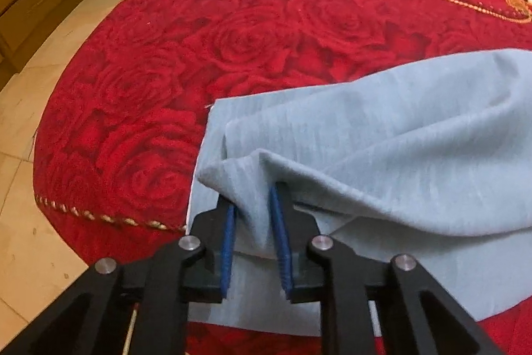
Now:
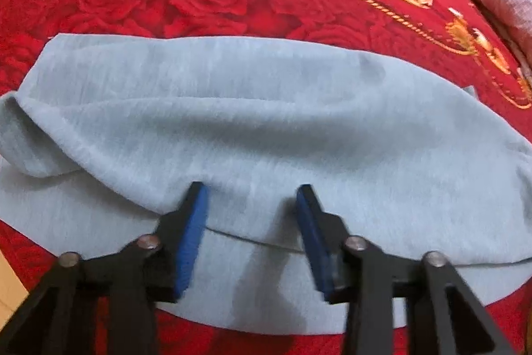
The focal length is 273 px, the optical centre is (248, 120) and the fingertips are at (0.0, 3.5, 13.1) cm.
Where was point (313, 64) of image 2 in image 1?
[472, 74]
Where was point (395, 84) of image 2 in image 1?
[526, 71]
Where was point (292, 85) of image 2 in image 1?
[464, 96]
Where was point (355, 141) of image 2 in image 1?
[520, 128]
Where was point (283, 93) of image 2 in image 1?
[461, 105]
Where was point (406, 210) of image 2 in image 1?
out of view
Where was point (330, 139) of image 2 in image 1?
[509, 132]
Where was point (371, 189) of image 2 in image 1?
[531, 164]
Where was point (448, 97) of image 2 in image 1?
out of view
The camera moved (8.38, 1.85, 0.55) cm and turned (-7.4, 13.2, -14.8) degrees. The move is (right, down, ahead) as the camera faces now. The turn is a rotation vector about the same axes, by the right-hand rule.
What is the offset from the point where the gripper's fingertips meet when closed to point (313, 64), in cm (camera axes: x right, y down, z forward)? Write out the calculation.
Match in image 1: (472, 74)
Lens distortion: too large to triangulate
Depth: about 16.1 cm
Right of the camera = (x - centre x) * depth / focal length = (313 - 248) * 16.1 / 273 = 3.8 cm
Down from the camera = (y - centre y) * depth / focal length = (64 - 120) * 16.1 / 273 = -3.3 cm
Offset = (right, down, depth) - fingertips = (3.8, -3.3, 16.1) - (0.0, 3.5, 13.1) = (3.8, -6.8, 3.0) cm
Between the fingers? no
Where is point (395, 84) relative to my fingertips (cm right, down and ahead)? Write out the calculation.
Match in image 1: (526, 71)
Lens distortion: too large to triangulate
Depth: about 15.4 cm
Right of the camera: about 9.3 cm
Down from the camera: about -2.3 cm
Offset = (right, down, depth) - fingertips = (9.3, -2.3, 15.4) - (0.0, 3.5, 13.1) = (9.3, -5.8, 2.3) cm
Between the fingers? no
